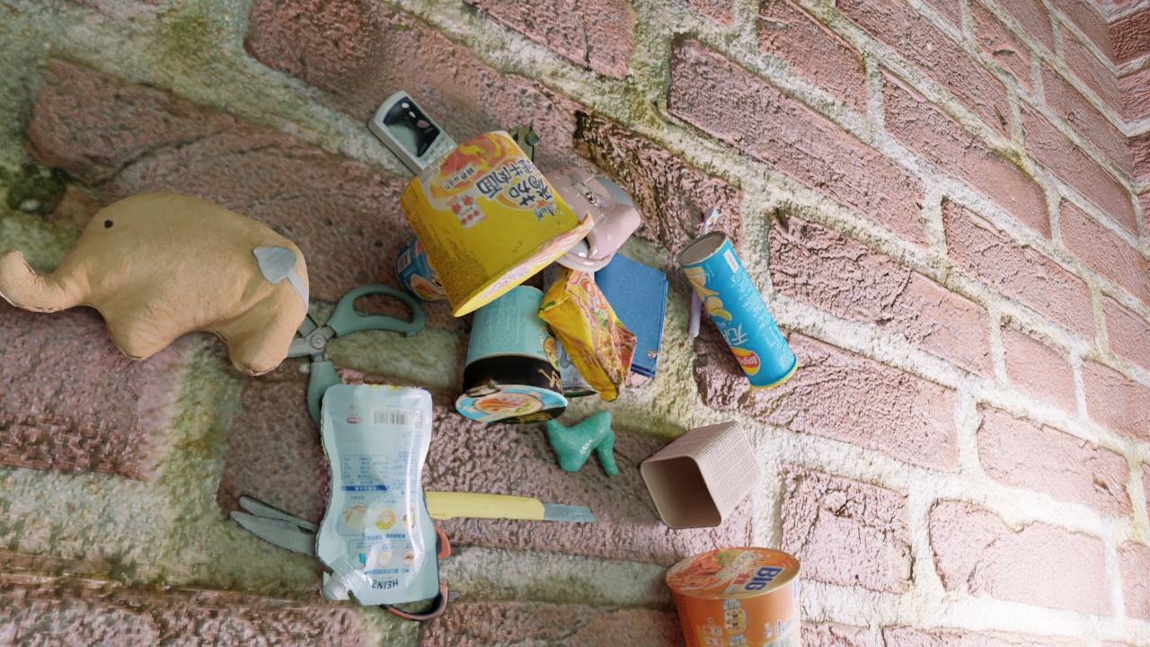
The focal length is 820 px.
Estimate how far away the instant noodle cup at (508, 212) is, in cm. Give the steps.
Edges: (452, 312), (592, 219)
Actual span: about 14.2 cm
Span in the image = sqrt((592 - 452)^2 + (312 - 219)^2) = 168 px
Depth = focal length * actual span / span in the image = 820 * 14.2 / 168 = 69.3 cm
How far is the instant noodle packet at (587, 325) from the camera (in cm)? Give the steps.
Edges: (554, 278), (626, 380)
Actual span: about 12.6 cm
Span in the image = sqrt((626 - 554)^2 + (380 - 278)^2) = 125 px
Depth = focal length * actual span / span in the image = 820 * 12.6 / 125 = 82.7 cm
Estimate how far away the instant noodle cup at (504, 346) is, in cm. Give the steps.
Edges: (517, 286), (517, 423)
Actual span: about 13.8 cm
Span in the image = 423 - 286 = 137 px
Depth = focal length * actual span / span in the image = 820 * 13.8 / 137 = 82.6 cm
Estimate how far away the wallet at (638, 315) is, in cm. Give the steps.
Edges: (611, 260), (655, 373)
Actual span: about 14.5 cm
Span in the image = sqrt((655 - 611)^2 + (373 - 260)^2) = 121 px
Depth = focal length * actual span / span in the image = 820 * 14.5 / 121 = 98.3 cm
